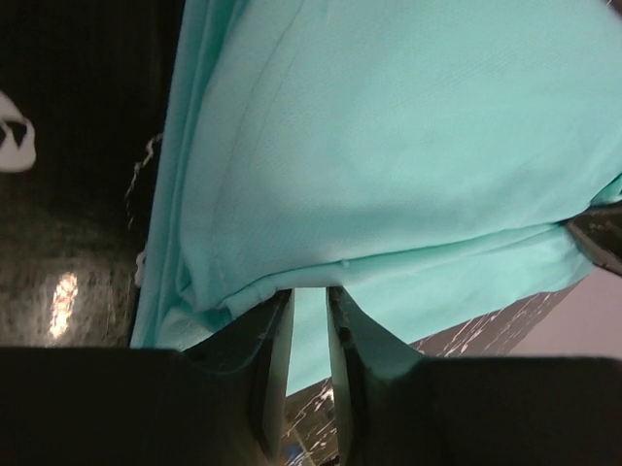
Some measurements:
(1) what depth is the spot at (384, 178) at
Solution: 0.149 meters
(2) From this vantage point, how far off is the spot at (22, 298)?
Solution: 0.093 meters
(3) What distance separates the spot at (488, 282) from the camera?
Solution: 0.282 meters
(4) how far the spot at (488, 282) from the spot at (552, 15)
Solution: 0.188 meters
